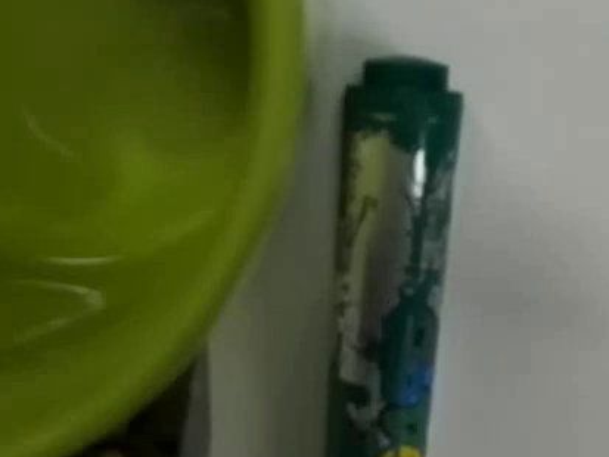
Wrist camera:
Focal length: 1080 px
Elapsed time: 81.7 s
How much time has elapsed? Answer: 81.7 s
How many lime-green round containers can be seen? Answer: One
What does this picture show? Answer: A close-up of part of a shiny lime-green round container beside a worn dark green marker-like object on a pale surface.
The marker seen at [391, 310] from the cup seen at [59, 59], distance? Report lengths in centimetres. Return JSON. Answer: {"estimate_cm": 7.0}
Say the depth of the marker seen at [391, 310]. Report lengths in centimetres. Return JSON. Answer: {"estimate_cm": 17.6}
